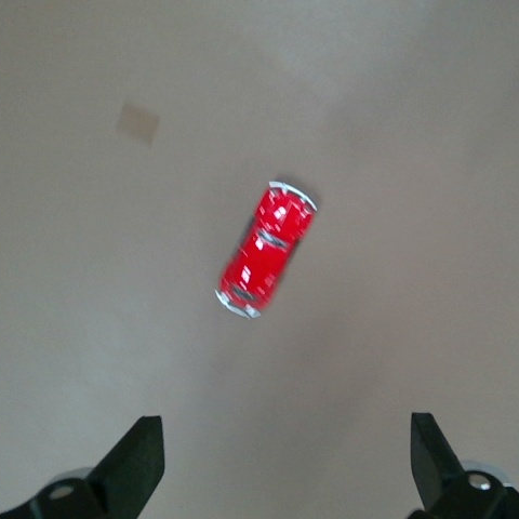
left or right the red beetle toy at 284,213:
Left.
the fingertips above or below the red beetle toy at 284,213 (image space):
Below.
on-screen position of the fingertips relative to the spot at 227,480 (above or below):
Above.
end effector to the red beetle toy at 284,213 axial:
18.5 centimetres.
